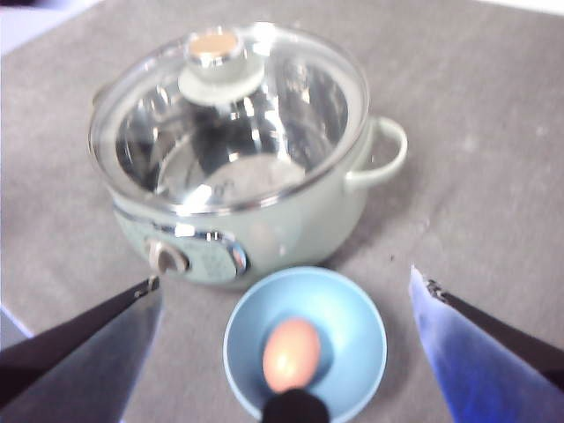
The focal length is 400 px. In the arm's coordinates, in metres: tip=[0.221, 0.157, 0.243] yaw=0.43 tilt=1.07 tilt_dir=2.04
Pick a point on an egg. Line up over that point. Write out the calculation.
Egg: at (291, 353)
Where the gripper would land: below the picture
Gap right in the picture ≈ -0.010 m
Gap up in the picture ≈ 0.056 m
Picture right, in the arm's axes = (cos(yaw), sin(yaw)) = (cos(0.43), sin(0.43)) = (0.909, 0.417)
Picture up, in the arm's axes = (-sin(yaw), cos(yaw)) = (-0.417, 0.909)
Move = gap right × picture right + gap up × picture up = -0.010 × (0.909, 0.417) + 0.056 × (-0.417, 0.909) = (-0.032, 0.047) m
Target = tip + move = (0.221, 0.157) + (-0.032, 0.047) = (0.189, 0.204) m
Distance to move = √((-0.032)² + 0.047²) = 0.057 m
Already lined up (within 0.02 m)? 0.057 ≥ 0.02, so no
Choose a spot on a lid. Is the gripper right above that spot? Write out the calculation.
Lid: at (232, 119)
Where the gripper would land: below the picture
Gap right in the picture ≈ -0.076 m
Gap up in the picture ≈ 0.312 m
Picture right, in the arm's axes = (cos(yaw), sin(yaw)) = (cos(0.43), sin(0.43)) = (0.909, 0.417)
Picture up, in the arm's axes = (-sin(yaw), cos(yaw)) = (-0.417, 0.909)
Move = gap right × picture right + gap up × picture up = -0.076 × (0.909, 0.417) + 0.312 × (-0.417, 0.909) = (-0.199, 0.252) m
Target = tip + move = (0.221, 0.157) + (-0.199, 0.252) = (0.022, 0.409) m
Distance to move = √((-0.199)² + 0.252²) = 0.321 m
Lined up (within 0.02 m)? 0.321 ≥ 0.02, so no
